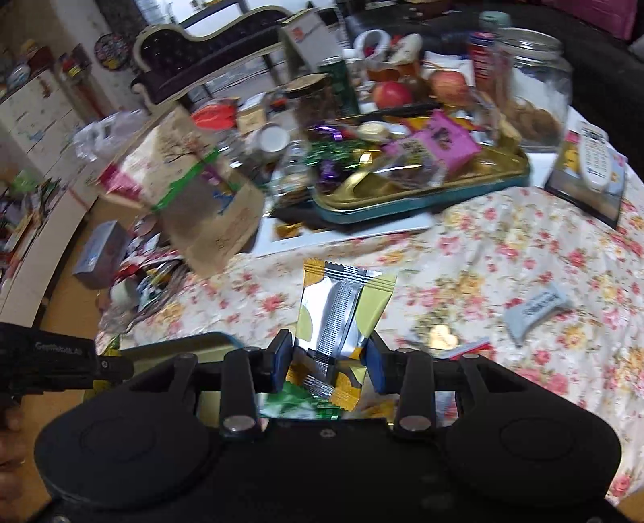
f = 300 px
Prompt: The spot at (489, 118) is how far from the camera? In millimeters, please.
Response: roughly 334 mm

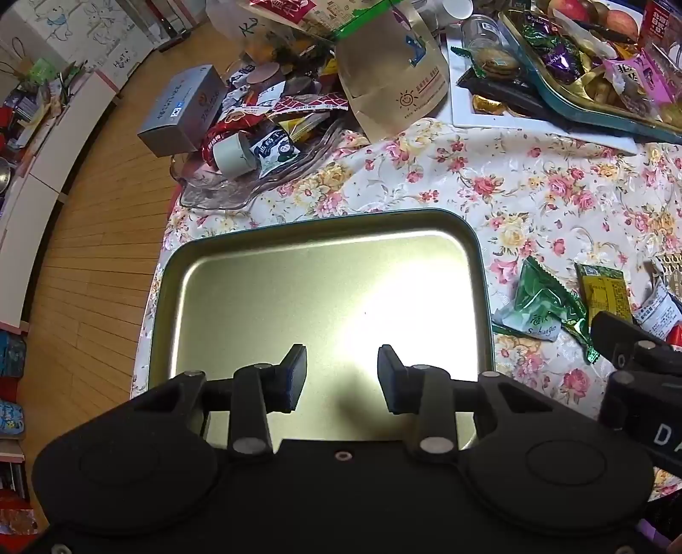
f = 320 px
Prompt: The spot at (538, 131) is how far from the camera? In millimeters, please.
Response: roughly 250 mm

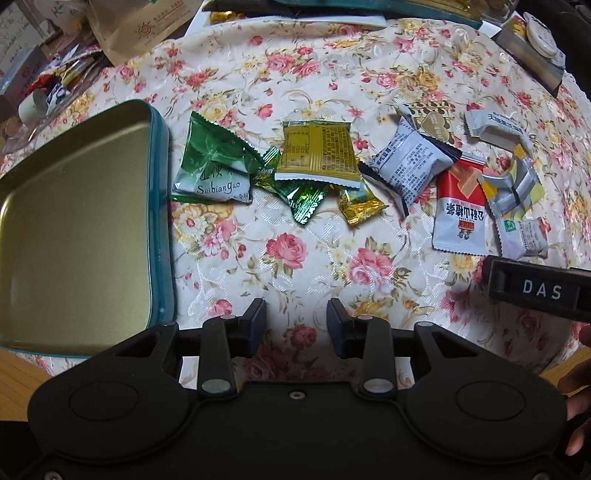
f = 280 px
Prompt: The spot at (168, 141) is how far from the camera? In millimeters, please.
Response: roughly 198 mm

